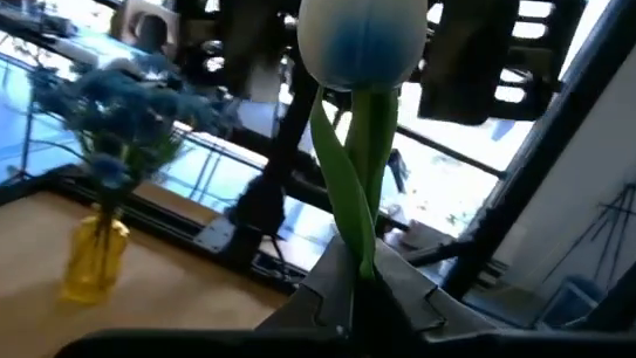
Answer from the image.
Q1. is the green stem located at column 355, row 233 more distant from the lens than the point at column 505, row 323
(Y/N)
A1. N

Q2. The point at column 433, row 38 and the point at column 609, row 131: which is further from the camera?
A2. point at column 609, row 131

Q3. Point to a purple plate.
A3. not in this picture

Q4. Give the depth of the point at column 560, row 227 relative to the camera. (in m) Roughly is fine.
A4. 3.0

